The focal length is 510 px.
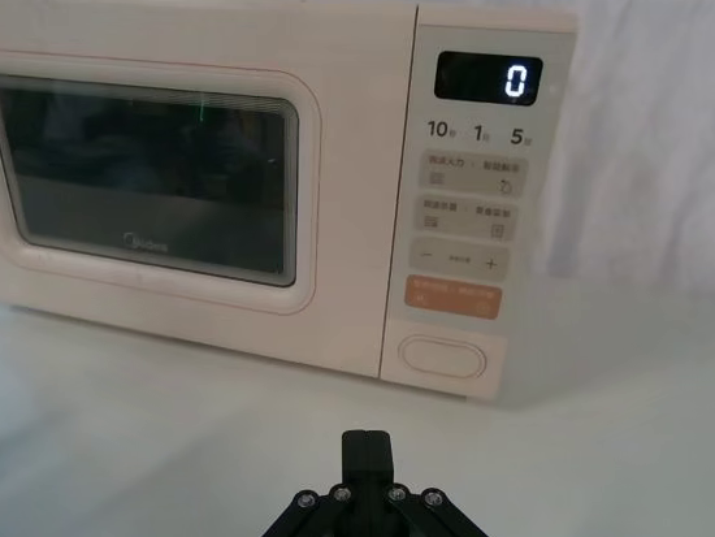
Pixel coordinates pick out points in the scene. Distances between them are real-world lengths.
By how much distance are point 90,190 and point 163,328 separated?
0.113 meters

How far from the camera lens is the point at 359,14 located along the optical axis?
264 mm

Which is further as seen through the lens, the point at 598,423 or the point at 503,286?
the point at 598,423

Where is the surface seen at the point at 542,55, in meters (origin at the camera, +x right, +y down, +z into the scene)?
(0.092, -0.106, 0.255)

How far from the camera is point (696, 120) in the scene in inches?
21.34

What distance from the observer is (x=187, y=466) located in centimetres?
29.6

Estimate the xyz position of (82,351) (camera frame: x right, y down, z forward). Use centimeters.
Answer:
(-21.0, 6.3, 38.1)

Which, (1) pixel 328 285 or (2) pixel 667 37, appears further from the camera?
(2) pixel 667 37

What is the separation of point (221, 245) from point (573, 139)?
16.58 inches

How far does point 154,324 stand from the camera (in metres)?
0.386

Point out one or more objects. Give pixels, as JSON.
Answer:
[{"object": "dark door window", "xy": [152, 180]}]

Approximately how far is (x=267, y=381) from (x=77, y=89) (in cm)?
23.1

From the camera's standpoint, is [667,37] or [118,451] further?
[667,37]

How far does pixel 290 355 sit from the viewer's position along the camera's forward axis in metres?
0.370

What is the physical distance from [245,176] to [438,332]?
0.159 meters

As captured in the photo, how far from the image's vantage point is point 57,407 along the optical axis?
1.077 ft

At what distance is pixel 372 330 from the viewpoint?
0.344 m

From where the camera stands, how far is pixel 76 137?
334 millimetres
